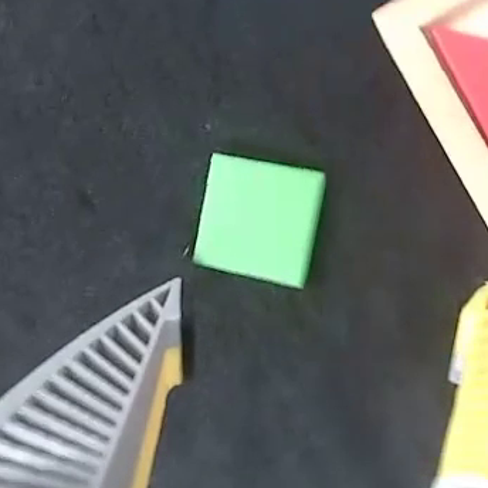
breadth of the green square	3.6 centimetres
